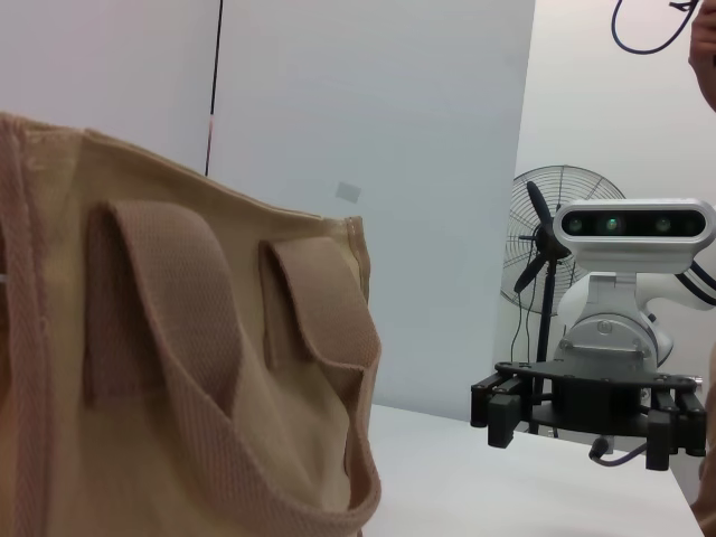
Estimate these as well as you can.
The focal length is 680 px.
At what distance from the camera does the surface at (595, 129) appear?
Around 234.5cm.
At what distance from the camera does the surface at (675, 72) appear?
Around 228.3cm.
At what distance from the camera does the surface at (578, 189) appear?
Around 240.1cm.
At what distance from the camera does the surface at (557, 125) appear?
Around 237.3cm.
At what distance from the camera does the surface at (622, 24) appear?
Around 225.6cm.
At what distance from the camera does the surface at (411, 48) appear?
Around 86.9cm.
